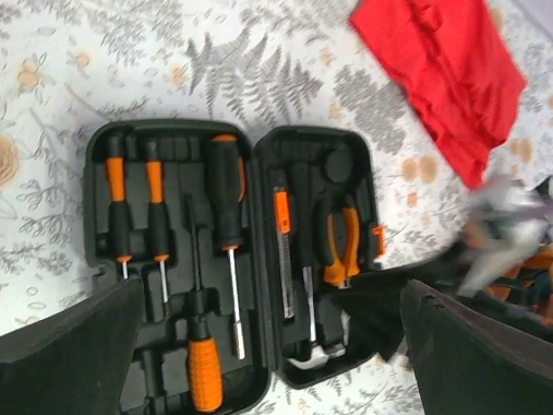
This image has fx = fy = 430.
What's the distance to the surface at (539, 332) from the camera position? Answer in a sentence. The z-distance from the camera to the surface at (539, 332) is 26.2cm.
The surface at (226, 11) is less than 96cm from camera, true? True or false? True
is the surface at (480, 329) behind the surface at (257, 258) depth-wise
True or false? False
